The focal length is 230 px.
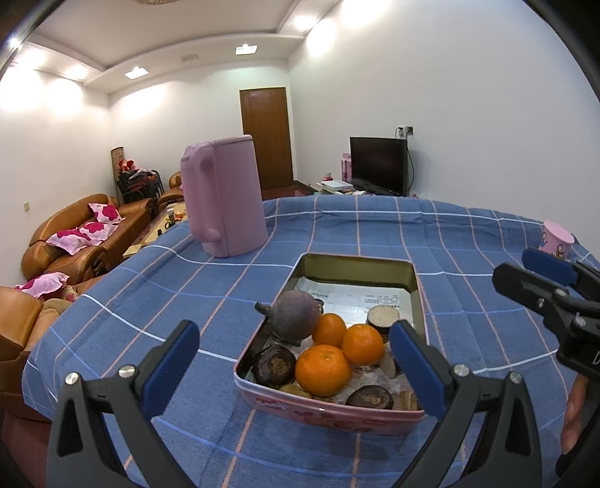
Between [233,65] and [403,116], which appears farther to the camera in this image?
[233,65]

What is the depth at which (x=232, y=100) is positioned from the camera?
339.6 centimetres

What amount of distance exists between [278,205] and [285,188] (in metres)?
4.008

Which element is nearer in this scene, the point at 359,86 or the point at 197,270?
the point at 197,270

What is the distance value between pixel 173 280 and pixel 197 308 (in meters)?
0.100

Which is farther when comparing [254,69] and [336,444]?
[254,69]

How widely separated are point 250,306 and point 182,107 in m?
4.440

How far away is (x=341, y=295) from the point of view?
29.4cm

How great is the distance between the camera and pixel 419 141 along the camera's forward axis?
1.367 m

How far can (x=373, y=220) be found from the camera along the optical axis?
17.59 inches

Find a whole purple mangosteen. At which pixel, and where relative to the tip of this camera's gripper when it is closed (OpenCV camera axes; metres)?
[294, 315], offset (0.001, 0.015, 0.059)

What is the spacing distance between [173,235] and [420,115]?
1.744 metres

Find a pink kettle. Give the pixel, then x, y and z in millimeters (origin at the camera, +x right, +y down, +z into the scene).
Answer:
[223,197], at (-119, -101, 370)

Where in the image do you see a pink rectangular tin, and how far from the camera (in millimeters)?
(330, 415), 129 millimeters

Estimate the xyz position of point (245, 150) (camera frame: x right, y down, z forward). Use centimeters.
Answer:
(-8.4, -18.6, 36.7)

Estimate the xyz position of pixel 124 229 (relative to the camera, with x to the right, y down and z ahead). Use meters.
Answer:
(-1.851, -0.294, 2.001)

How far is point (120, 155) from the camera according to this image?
3050 mm

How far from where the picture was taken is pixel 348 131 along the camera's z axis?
2.256 metres

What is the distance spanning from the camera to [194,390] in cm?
17.5

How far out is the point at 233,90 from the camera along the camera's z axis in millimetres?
3312
